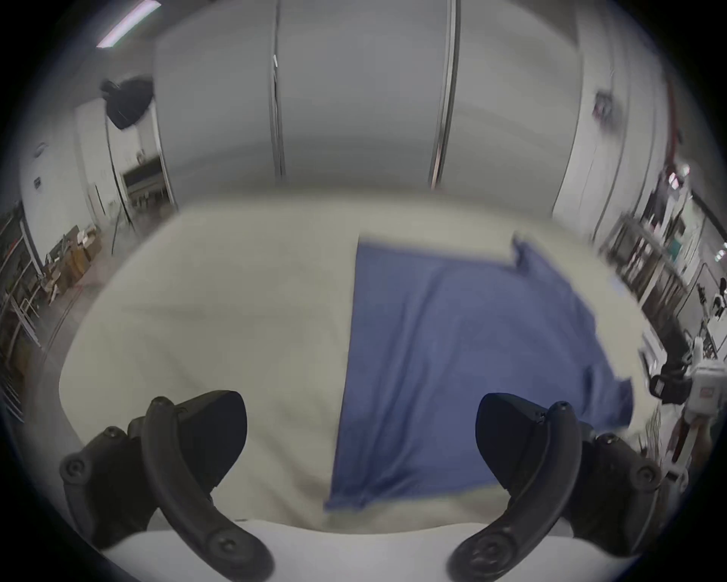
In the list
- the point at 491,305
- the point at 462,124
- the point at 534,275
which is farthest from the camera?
the point at 462,124

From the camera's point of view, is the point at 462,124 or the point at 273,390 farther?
the point at 462,124

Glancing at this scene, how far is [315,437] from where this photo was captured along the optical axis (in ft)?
0.702

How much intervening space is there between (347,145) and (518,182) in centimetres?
126.6

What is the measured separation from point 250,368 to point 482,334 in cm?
37.9

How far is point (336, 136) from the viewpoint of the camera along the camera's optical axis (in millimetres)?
1067

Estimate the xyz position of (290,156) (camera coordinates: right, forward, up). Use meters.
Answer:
(-0.457, 1.128, 0.851)

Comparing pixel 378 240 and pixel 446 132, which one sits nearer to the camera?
pixel 378 240

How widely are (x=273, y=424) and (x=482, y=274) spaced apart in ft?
1.643

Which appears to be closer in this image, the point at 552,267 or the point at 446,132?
the point at 552,267

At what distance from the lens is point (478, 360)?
30.3 centimetres

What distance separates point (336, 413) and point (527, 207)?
193.8 cm

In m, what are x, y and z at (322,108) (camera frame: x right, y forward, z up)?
(-0.239, 0.939, 1.064)

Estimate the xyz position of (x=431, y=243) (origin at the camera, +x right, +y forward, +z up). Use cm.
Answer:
(17.5, 52.7, 12.5)

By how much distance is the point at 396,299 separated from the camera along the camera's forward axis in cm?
38.1

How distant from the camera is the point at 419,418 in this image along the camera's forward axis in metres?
0.242

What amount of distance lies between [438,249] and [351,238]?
0.218 metres

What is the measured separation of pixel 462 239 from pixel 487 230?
0.169m

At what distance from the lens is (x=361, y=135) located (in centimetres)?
106.9

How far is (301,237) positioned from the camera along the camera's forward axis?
50.5 centimetres

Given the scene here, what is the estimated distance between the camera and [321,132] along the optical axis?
104.4 cm

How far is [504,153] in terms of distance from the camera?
1.071 m

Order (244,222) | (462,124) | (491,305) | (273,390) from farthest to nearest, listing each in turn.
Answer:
(462,124)
(244,222)
(491,305)
(273,390)
